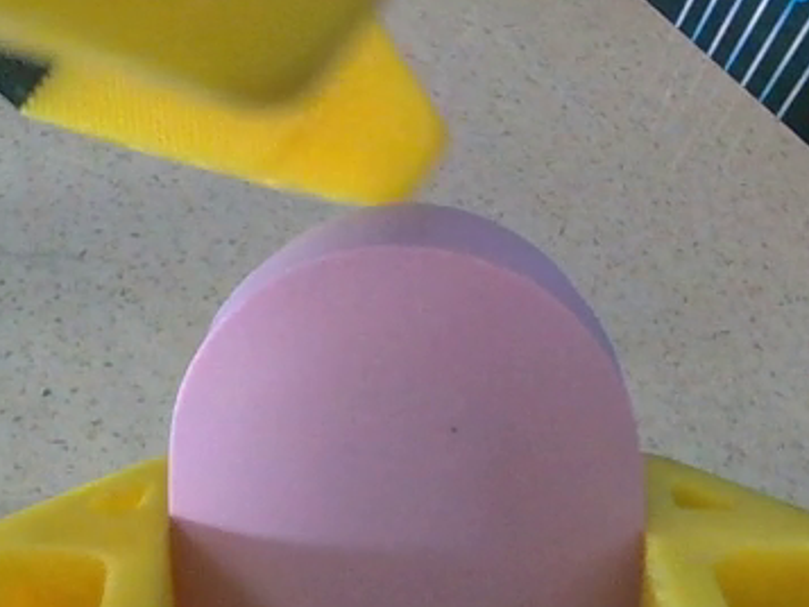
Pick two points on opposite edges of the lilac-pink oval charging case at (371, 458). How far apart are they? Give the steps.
True span: about 3.8 cm
Opposite edges: (171, 458), (640, 458)
Span in pixels = 640 - 171 = 469 px
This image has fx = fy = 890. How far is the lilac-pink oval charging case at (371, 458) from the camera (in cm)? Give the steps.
Depth = focal length * true span / span in pixels = 890 * 3.8 / 469 = 7.2 cm
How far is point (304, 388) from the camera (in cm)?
7.1
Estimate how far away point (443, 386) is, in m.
0.070
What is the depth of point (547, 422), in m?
0.070
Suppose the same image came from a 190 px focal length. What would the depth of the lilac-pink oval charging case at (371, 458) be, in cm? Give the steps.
Depth = focal length * true span / span in pixels = 190 * 3.8 / 469 = 1.5 cm
